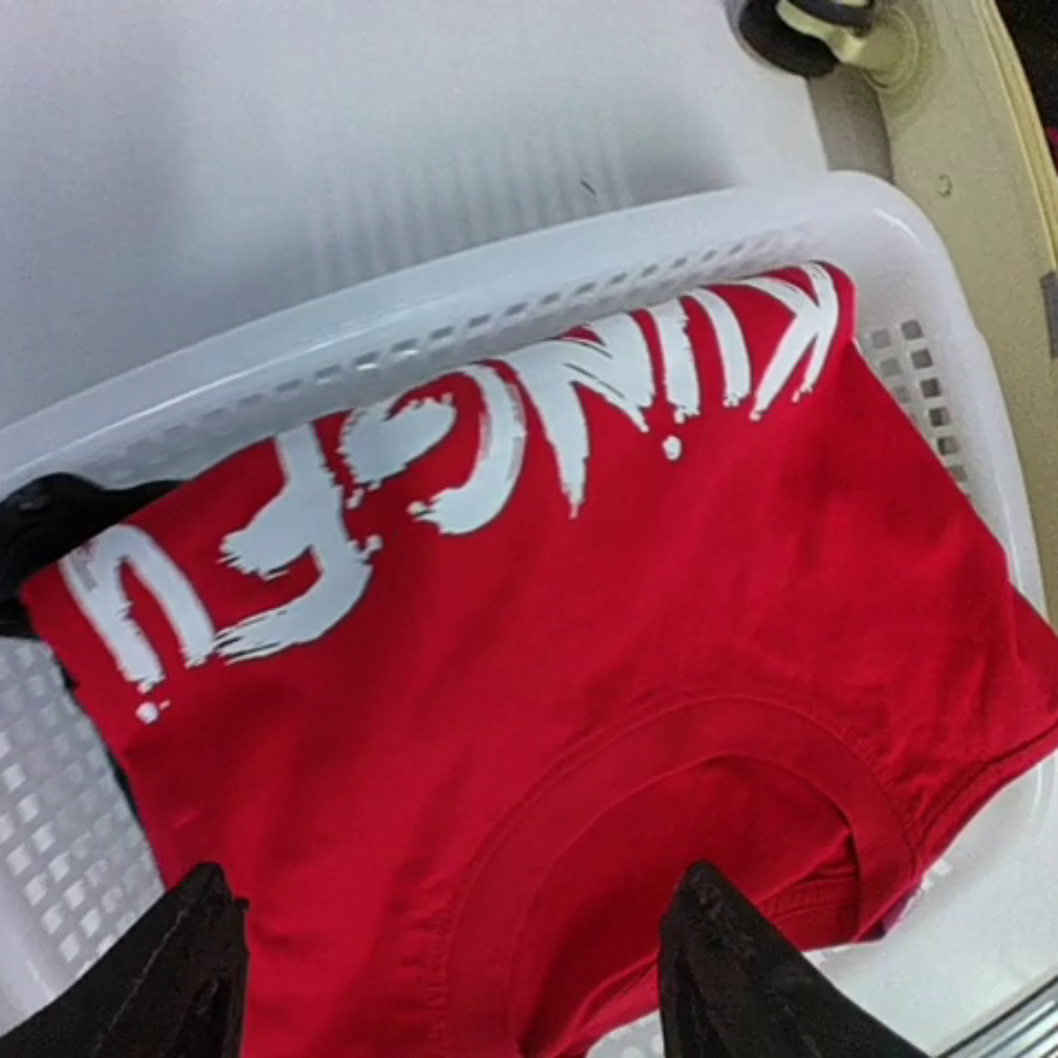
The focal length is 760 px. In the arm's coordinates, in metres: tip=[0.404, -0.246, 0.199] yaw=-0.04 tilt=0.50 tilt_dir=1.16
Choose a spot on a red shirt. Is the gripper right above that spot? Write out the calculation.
Red shirt: pixel (547, 662)
Where the gripper would land: (384, 730)
Offset right in the image ≈ 0.044 m
Offset up in the image ≈ 0.016 m
Image right, in the arm's axes = (cos(yaw), sin(yaw)) = (cos(-0.04), sin(-0.04)) = (0.999, -0.040)
Image up, in the arm's axes = (-sin(yaw), cos(yaw)) = (0.040, 0.999)
Move = offset right × image right + offset up × image up = 0.044 × (0.999, -0.040) + 0.016 × (0.040, 0.999) = (0.045, 0.014) m
Target = tip + move = (0.404, -0.246) + (0.045, 0.014) = (0.449, -0.232) m
Length of the move = √(0.045² + 0.014²) = 0.047 m
Lined up (within 0.02 m)? 0.047 ≥ 0.02, so no
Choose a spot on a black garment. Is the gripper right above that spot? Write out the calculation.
Black garment: pixel (29, 541)
Where the gripper would land: (384, 730)
Offset right in the image ≈ -0.092 m
Offset up in the image ≈ 0.047 m
Image right, in the arm's axes = (cos(yaw), sin(yaw)) = (cos(-0.04), sin(-0.04)) = (0.999, -0.040)
Image up, in the arm's axes = (-sin(yaw), cos(yaw)) = (0.040, 0.999)
Move = offset right × image right + offset up × image up = -0.092 × (0.999, -0.040) + 0.047 × (0.040, 0.999) = (-0.090, 0.051) m
Target = tip + move = (0.404, -0.246) + (-0.090, 0.051) = (0.314, -0.195) m
Length of the move = √((-0.090)² + 0.051²) = 0.103 m
Lined up (within 0.02 m)? 0.103 ≥ 0.02, so no
